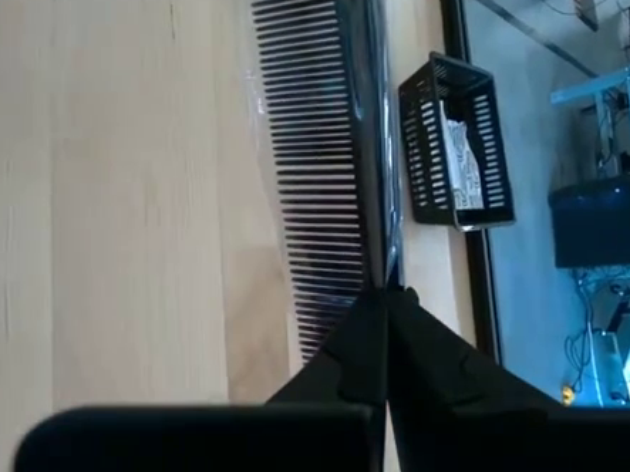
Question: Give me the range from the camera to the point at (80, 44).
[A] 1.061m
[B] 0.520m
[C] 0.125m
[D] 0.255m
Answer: [D]

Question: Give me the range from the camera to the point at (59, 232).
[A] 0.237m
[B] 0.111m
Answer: [A]

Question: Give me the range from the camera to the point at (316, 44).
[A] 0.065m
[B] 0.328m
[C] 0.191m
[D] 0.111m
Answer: [D]

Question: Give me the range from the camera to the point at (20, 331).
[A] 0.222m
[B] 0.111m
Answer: [A]

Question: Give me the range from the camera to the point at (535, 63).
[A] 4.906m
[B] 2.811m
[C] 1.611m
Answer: [B]

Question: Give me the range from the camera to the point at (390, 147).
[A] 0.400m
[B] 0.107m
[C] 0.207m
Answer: [B]

